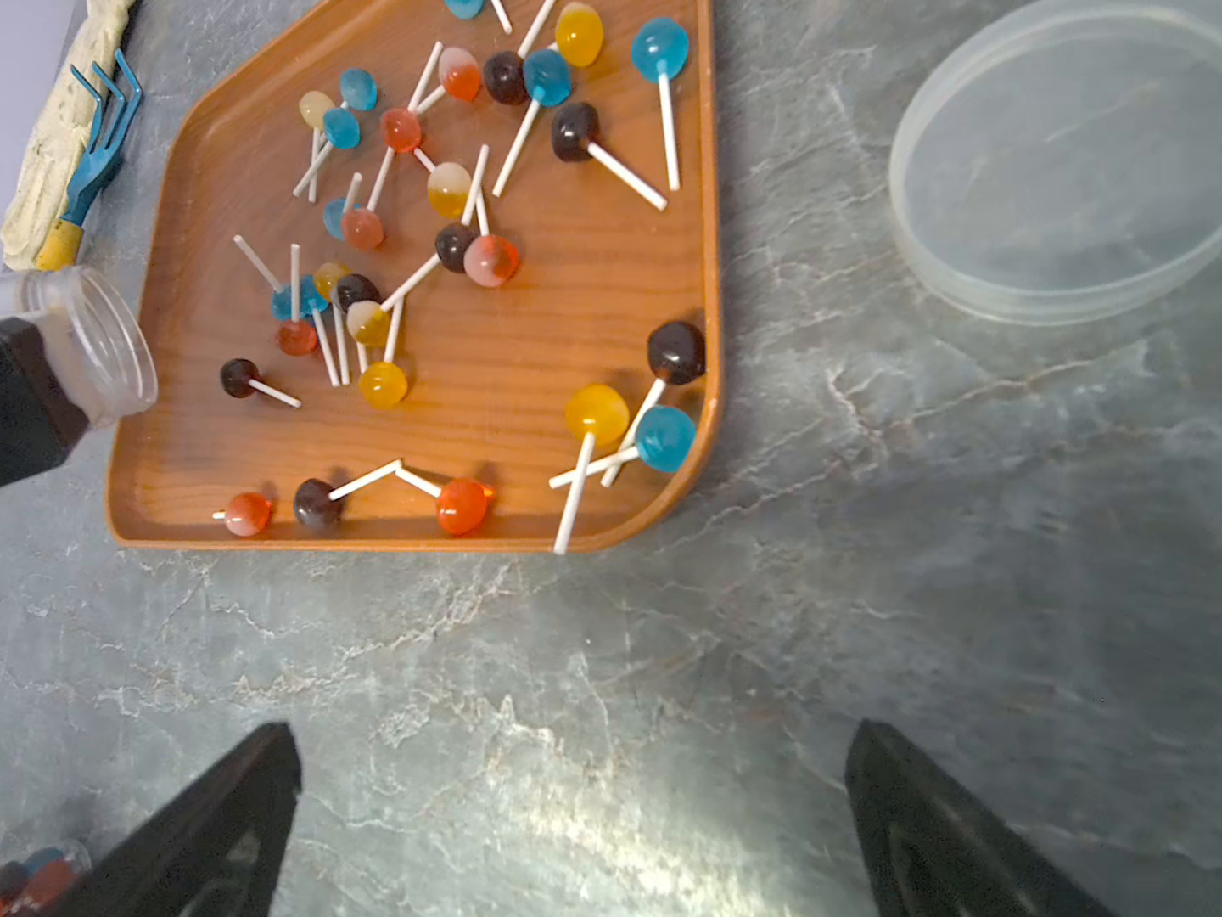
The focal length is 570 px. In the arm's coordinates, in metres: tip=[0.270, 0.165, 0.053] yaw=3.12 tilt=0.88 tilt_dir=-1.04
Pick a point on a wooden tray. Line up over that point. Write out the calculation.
Wooden tray: at (499, 352)
Spot straight below the gripper: (669, 720)
Offset right in the picture ≈ -0.049 m
Offset up in the picture ≈ 0.091 m
Picture right, in the arm's axes = (cos(yaw), sin(yaw)) = (cos(3.12), sin(3.12)) = (-1.000, 0.022)
Picture up, in the arm's axes = (-sin(yaw), cos(yaw)) = (-0.022, -1.000)
Move = offset right * picture right + offset up * picture up = -0.049 * (-1.000, 0.022) + 0.091 * (-0.022, -1.000) = (0.047, -0.092) m
Target = tip + move = (0.270, 0.165) + (0.047, -0.092) = (0.317, 0.073) m
Length of the move = sqrt(0.047^2 + (-0.092)^2) = 0.103 m
Lined up before moving (within 0.02 m)? 0.103 >= 0.02, so no
